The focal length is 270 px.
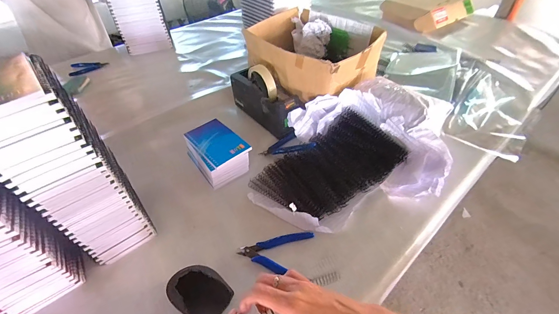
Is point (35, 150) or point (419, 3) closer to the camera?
point (35, 150)

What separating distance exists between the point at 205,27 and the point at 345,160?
92.3 centimetres

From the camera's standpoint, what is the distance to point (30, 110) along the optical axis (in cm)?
27.5

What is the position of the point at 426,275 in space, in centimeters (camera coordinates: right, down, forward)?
(61.2, 49.5, 112.4)

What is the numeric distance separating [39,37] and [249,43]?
825 mm

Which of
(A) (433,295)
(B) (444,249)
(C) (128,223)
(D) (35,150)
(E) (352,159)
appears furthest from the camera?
(B) (444,249)

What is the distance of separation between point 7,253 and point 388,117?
2.001 feet

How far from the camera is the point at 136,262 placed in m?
0.432

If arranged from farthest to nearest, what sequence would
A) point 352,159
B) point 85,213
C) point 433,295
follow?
point 433,295, point 352,159, point 85,213

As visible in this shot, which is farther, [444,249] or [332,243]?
[444,249]

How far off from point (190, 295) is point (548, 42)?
130.4 cm

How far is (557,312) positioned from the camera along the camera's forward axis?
0.953 meters

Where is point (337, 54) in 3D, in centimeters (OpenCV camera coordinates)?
(16.0, -28.3, 74.1)

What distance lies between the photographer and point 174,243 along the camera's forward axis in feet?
1.484

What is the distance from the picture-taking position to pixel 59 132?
0.302m

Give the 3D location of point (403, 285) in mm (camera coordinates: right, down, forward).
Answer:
(508, 526, 1104)

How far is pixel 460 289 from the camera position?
1.081m

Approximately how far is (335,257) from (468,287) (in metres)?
1.010

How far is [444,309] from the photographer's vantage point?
3.391ft

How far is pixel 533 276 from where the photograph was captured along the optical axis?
3.451ft

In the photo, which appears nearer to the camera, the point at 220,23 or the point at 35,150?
the point at 35,150

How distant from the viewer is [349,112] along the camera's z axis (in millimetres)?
591

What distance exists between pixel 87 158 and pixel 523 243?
156.5 cm
